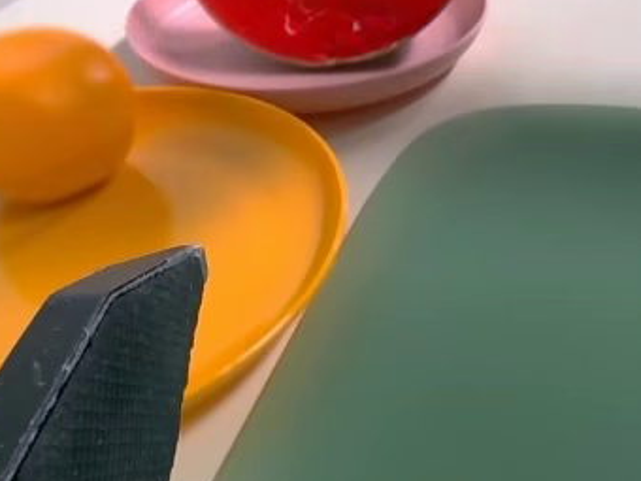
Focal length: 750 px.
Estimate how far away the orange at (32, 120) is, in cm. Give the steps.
Physical span ≈ 6.9 cm
Edges: (32, 27), (32, 204)
Apparent span = 204 - 27 = 177 px
Depth = focal length * physical span / apparent span = 750 * 6.9 / 177 = 29.2 cm
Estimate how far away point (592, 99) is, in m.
0.352
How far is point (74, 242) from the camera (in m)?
0.279
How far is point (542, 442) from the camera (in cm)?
20.3
